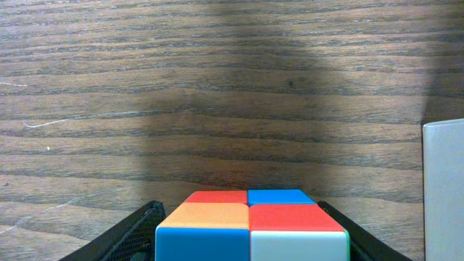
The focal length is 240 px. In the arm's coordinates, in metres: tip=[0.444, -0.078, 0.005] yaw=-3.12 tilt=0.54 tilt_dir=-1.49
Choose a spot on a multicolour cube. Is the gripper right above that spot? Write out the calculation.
Multicolour cube: pixel (250, 220)
Going straight down, the gripper lands at: (231, 214)
Error right in the picture ~ 0.006 m
Error up in the picture ~ 0.005 m (measured parallel to the ground, though from here the point appears below the landing spot)
Picture right, in the arm's axes = (cos(yaw), sin(yaw)) = (cos(-3.12), sin(-3.12)) = (-1.000, -0.022)
Picture up, in the arm's axes = (-sin(yaw), cos(yaw)) = (0.022, -1.000)
Move = error right * picture right + error up * picture up = 0.006 * (-1.000, -0.022) + 0.005 * (0.022, -1.000) = (-0.006, -0.005) m
Goal = tip + move = (0.444, -0.078) + (-0.006, -0.005) = (0.438, -0.083) m
Length of the move = sqrt((-0.006)**2 + (-0.005)**2) = 0.008 m
Lined up (within 0.02 m)? 0.008 < 0.02, so yes
